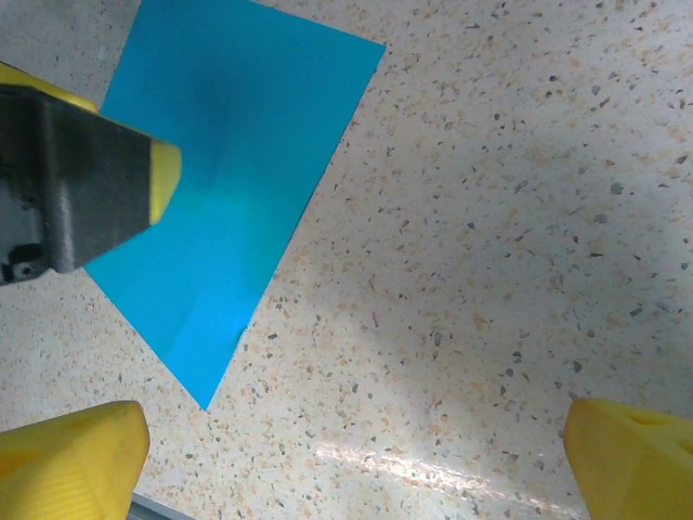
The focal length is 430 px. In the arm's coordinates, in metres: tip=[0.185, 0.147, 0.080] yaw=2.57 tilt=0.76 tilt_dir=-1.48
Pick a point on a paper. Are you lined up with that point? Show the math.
Paper: pixel (251, 86)
Spot straight below the gripper: (454, 378)
Gap right in the image ≈ -0.099 m
Gap up in the image ≈ 0.141 m
Image right, in the arm's axes = (cos(yaw), sin(yaw)) = (cos(2.57), sin(2.57)) = (-0.841, 0.541)
Image up, in the arm's axes = (-sin(yaw), cos(yaw)) = (-0.541, -0.841)
Move = gap right × image right + gap up × image up = -0.099 × (-0.841, 0.541) + 0.141 × (-0.541, -0.841) = (0.007, -0.172) m
New position = tip + move = (0.185, 0.147) + (0.007, -0.172) = (0.192, -0.025) m
Distance to move = √(0.007² + (-0.172)²) = 0.172 m
Lined up (within 0.02 m)? 0.172 ≥ 0.02, so no
